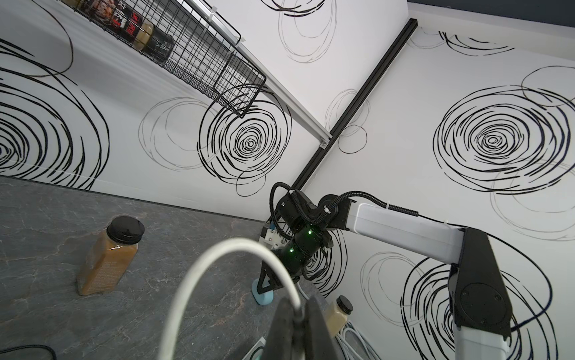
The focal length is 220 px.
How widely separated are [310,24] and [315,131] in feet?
1.055

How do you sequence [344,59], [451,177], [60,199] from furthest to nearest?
[344,59], [451,177], [60,199]

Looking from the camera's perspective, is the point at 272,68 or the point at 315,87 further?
the point at 315,87

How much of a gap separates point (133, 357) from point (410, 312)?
668 mm

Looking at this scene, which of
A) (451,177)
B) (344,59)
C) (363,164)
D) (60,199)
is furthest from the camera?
(363,164)

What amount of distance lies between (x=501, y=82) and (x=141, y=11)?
931 mm

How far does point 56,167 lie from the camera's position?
47.2cm

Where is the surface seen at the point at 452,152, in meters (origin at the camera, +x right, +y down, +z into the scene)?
(0.513, -0.080, 0.675)

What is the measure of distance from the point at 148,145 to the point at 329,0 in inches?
23.33

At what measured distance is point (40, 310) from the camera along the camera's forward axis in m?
0.293

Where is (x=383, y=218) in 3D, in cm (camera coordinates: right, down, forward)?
(17.9, 6.7, 41.1)

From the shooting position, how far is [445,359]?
0.577 meters

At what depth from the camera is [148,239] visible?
0.485 meters

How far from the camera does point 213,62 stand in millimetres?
511

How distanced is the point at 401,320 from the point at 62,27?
38.51 inches

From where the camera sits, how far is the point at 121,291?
1.208 ft

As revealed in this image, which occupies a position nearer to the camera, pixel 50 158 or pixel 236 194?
pixel 50 158

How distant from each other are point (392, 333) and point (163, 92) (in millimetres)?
860

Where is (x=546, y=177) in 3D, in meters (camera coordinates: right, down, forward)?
(0.660, -0.006, 0.542)

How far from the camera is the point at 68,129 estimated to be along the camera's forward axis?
0.456 m

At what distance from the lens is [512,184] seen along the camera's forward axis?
57.7 cm

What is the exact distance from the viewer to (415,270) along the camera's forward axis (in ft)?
2.166
